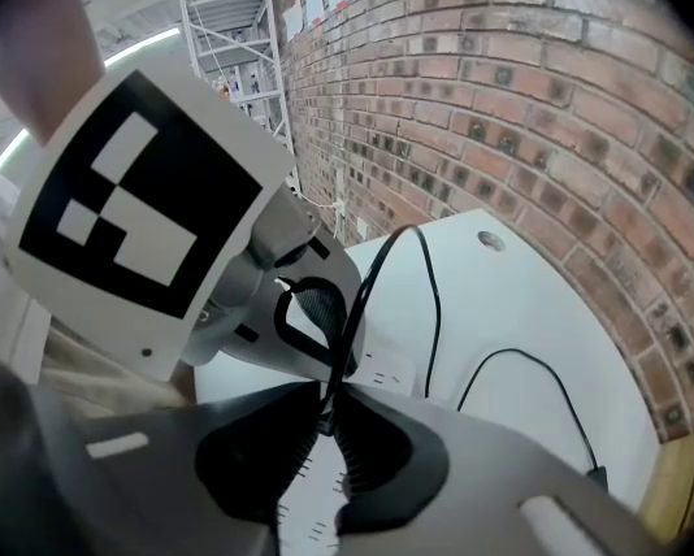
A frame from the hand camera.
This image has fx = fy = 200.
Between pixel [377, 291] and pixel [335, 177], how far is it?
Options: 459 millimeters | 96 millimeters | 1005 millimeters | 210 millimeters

1005 millimeters

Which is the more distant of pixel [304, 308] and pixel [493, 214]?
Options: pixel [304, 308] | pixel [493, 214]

pixel [493, 214]

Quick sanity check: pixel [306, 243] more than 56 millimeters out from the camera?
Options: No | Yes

Yes

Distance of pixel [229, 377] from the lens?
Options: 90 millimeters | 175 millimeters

175 millimeters

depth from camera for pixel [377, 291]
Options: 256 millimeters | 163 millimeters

256 millimeters

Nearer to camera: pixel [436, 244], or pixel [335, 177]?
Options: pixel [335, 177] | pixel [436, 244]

pixel [436, 244]

